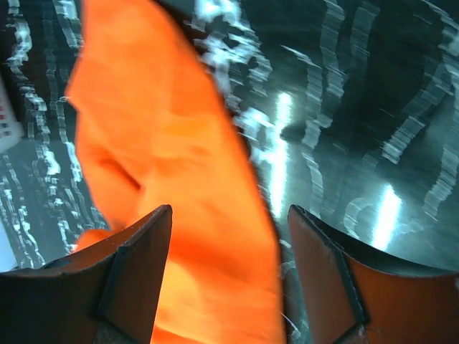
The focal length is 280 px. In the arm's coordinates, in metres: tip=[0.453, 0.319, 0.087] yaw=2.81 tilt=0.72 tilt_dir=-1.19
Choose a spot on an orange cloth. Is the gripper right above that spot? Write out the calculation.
Orange cloth: pixel (158, 142)
Spot straight below the gripper: (279, 171)
Offset right in the image ~ -0.095 m
Offset up in the image ~ 0.016 m
Image right, in the arm's axes = (cos(yaw), sin(yaw)) = (cos(2.81), sin(2.81)) = (-0.946, 0.326)
Image up, in the arm's axes = (-sin(yaw), cos(yaw)) = (-0.326, -0.946)
Move = offset right * image right + offset up * image up = -0.095 * (-0.946, 0.326) + 0.016 * (-0.326, -0.946) = (0.085, -0.046) m
Target = tip + move = (0.453, 0.319) + (0.085, -0.046) = (0.538, 0.273) m
Distance to move = sqrt(0.085**2 + (-0.046)**2) = 0.097 m
Lined up (within 0.02 m)? 0.097 >= 0.02, so no
